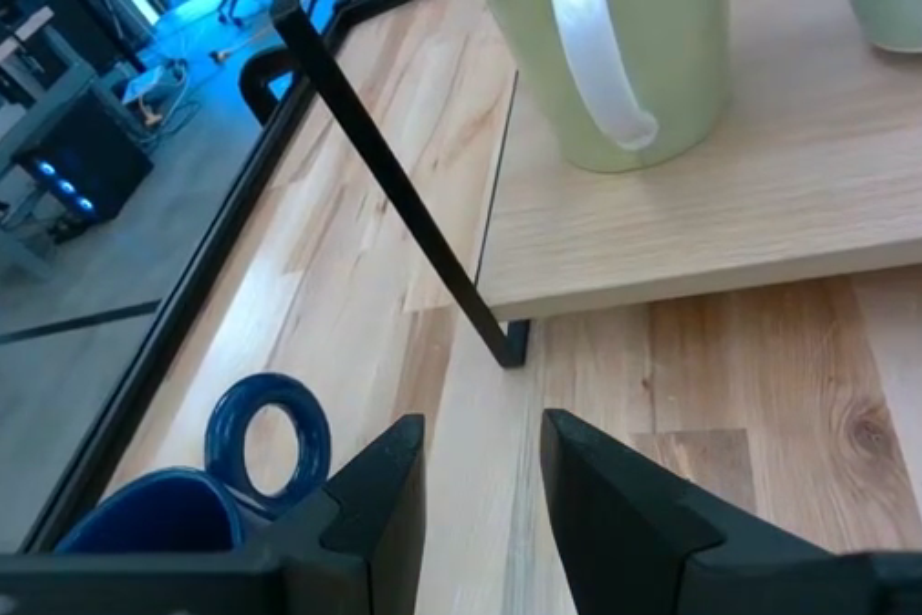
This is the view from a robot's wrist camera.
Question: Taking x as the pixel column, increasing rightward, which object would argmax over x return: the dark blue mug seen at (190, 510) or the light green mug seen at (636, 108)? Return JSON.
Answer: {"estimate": "the light green mug"}

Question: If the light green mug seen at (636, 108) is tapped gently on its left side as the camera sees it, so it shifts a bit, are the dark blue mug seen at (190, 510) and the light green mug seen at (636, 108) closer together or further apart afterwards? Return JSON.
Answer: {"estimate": "further apart"}

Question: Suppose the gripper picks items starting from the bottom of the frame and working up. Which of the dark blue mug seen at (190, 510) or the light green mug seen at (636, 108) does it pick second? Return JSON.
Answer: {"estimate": "the light green mug"}

